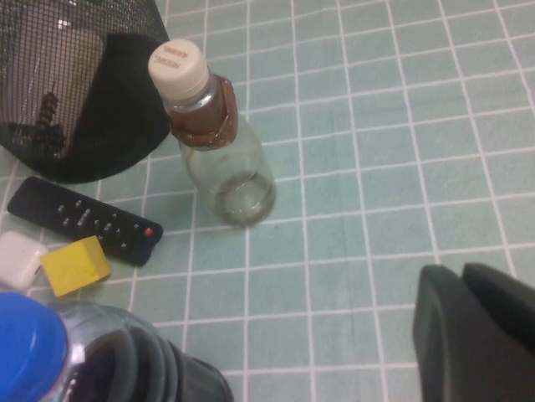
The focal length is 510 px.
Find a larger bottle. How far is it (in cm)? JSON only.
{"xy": [223, 157], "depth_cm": 34.2}
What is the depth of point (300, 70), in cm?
49.2
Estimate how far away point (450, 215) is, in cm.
39.4
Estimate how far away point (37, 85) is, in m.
0.417
